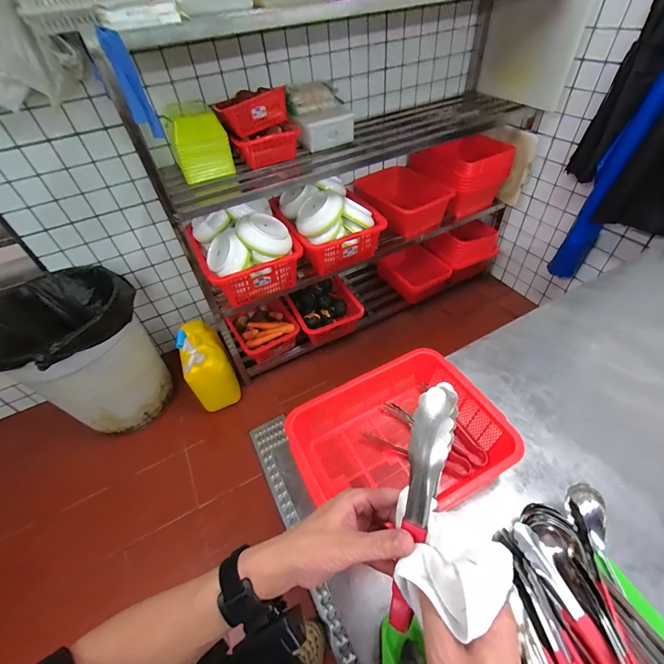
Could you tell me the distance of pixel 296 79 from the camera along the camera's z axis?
1.389 m

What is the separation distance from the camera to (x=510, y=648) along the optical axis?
23.9 centimetres

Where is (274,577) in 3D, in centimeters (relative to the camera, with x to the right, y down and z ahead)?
(-5.4, 23.1, 31.1)

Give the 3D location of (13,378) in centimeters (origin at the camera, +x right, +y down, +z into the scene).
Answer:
(-116.8, 16.9, 120.8)

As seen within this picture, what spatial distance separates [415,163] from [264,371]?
1.440 m

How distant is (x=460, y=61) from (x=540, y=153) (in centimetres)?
59.6

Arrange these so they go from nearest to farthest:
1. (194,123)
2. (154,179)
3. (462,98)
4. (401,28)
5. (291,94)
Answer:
(154,179)
(194,123)
(291,94)
(401,28)
(462,98)

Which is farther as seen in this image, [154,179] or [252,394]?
[252,394]

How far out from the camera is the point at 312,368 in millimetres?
1998

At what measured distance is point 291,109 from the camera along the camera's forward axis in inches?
50.85

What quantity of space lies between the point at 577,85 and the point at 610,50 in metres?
0.136

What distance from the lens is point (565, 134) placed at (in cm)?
146.9

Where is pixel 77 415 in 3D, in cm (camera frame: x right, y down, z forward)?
(-110.2, 36.0, 142.8)

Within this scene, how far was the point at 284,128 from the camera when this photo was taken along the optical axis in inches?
48.55

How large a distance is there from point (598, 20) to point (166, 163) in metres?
1.715

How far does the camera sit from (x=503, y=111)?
63.56 inches

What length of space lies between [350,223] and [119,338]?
1.073 m

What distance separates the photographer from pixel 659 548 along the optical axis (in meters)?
0.592

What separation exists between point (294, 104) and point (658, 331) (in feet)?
4.646

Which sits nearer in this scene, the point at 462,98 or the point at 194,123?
the point at 194,123

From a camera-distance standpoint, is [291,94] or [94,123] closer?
[94,123]

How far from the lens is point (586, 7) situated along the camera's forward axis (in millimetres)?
1235

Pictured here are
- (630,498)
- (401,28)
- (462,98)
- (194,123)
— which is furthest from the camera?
(462,98)
